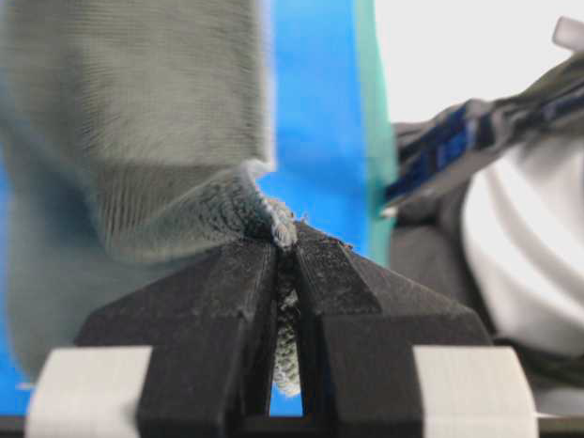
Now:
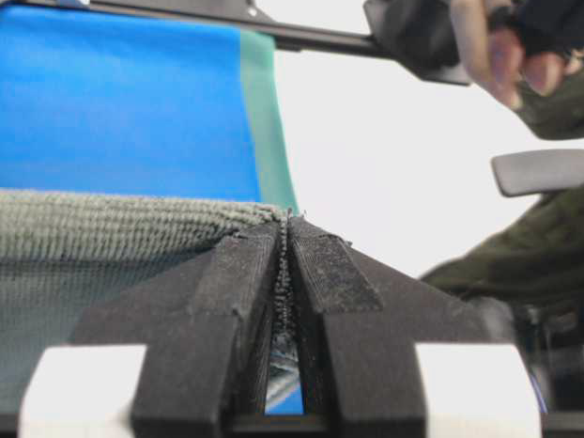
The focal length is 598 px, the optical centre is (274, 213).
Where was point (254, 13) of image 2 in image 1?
out of view
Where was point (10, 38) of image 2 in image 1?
out of view
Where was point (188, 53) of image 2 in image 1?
out of view
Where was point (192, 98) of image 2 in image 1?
out of view
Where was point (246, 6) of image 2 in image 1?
out of view
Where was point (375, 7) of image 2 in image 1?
out of view
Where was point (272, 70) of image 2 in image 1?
out of view
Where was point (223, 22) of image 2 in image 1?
out of view
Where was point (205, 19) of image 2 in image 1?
out of view
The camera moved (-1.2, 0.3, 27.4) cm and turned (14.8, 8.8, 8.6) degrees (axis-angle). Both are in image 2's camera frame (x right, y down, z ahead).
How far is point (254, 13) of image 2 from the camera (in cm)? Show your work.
Same point in image 1: out of view, so can't triangulate
Depth by eye ≈ 60.4 cm
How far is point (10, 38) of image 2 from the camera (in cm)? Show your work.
Same point in image 1: out of view, so can't triangulate
Depth by eye ≈ 48.9 cm
